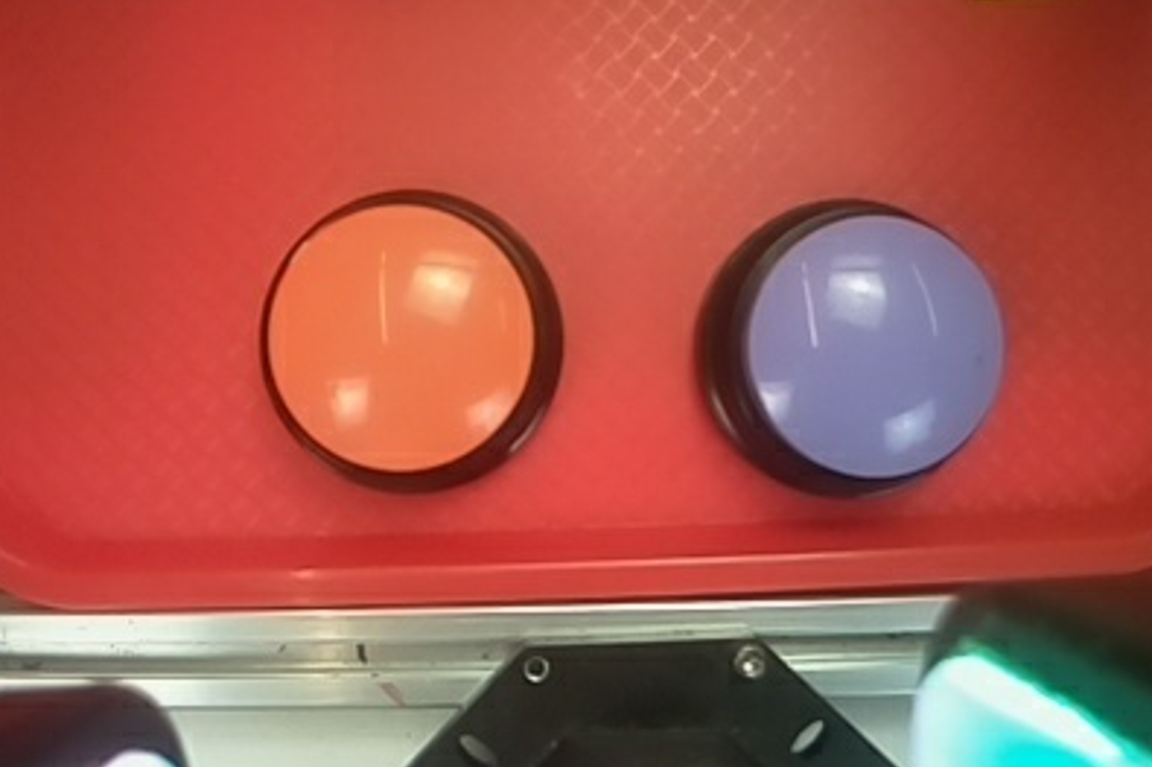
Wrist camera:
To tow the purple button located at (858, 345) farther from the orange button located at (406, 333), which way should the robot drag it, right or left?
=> Right
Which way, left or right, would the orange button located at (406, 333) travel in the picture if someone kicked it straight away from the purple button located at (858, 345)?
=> Left
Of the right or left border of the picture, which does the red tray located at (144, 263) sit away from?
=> Right
